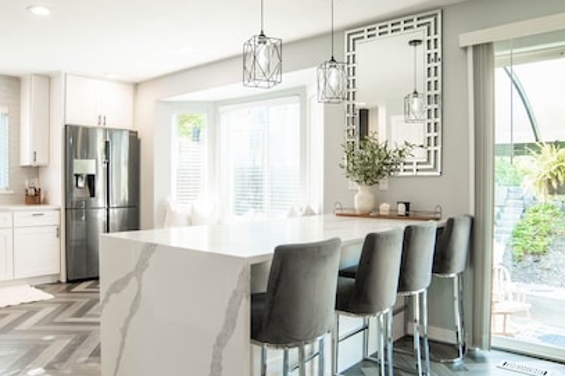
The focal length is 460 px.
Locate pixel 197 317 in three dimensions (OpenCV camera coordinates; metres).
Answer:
(-0.36, 0.54, 1.90)

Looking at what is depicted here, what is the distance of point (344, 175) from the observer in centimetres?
408

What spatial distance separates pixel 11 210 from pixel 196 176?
2.27 metres

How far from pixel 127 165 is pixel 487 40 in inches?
170

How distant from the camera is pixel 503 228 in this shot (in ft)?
11.5

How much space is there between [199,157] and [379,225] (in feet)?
11.7

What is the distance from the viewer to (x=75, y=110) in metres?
5.44

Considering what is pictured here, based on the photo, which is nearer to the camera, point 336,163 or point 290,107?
point 336,163

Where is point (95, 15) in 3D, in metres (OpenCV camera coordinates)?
(-1.51, -1.38, 3.54)

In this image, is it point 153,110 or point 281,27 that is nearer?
point 281,27

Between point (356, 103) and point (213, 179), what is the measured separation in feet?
8.89

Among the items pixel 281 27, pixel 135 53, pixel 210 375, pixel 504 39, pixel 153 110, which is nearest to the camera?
pixel 210 375

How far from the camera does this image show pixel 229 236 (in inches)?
93.3

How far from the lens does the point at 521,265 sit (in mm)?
3478

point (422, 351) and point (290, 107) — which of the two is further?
point (290, 107)

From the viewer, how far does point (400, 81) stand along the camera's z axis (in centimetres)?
376

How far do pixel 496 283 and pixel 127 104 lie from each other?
483 centimetres

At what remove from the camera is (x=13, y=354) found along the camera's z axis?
3.12 m

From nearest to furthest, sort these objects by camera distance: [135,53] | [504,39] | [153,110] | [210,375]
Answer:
[210,375] → [504,39] → [135,53] → [153,110]

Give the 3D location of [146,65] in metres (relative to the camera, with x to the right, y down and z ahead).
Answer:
(-1.58, -1.42, 5.17)

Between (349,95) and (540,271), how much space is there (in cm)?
200

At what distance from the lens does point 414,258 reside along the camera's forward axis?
2.64 m

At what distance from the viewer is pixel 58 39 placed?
161 inches
